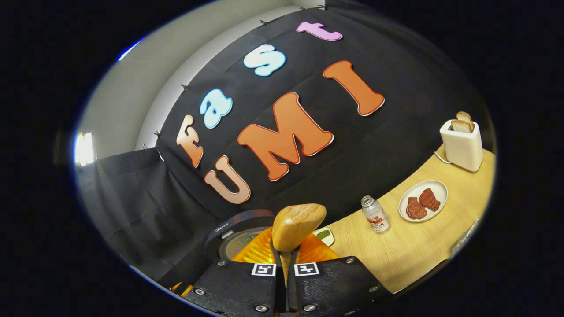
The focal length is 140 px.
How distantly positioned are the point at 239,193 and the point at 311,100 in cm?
67.0

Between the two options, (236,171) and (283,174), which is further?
(236,171)

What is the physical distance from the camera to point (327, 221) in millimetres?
671

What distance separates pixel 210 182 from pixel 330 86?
914 mm

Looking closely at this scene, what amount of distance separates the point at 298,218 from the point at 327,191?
581 millimetres

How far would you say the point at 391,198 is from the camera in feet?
1.537

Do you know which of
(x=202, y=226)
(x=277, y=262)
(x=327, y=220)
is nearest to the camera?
(x=277, y=262)

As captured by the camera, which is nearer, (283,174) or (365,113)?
(365,113)

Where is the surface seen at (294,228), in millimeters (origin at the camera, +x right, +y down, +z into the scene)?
(7, 50, 84)

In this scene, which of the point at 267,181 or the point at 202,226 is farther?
the point at 202,226

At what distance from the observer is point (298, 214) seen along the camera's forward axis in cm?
8.9

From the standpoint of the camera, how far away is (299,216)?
0.087m

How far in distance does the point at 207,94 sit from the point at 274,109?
0.464m

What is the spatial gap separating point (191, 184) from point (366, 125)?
1196 millimetres

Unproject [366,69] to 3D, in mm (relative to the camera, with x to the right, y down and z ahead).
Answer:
(372, -472, 421)

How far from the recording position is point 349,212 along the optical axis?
62.7 centimetres

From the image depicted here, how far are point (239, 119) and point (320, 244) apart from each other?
67.0 cm

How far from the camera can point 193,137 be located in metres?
0.761

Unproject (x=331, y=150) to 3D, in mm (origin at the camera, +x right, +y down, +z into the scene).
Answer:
(198, -53, 567)

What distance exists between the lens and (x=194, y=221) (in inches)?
29.96

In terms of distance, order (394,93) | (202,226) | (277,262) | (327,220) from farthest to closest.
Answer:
1. (202,226)
2. (327,220)
3. (394,93)
4. (277,262)

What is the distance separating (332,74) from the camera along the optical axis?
1.546ft

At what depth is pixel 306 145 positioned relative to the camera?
57.9 centimetres
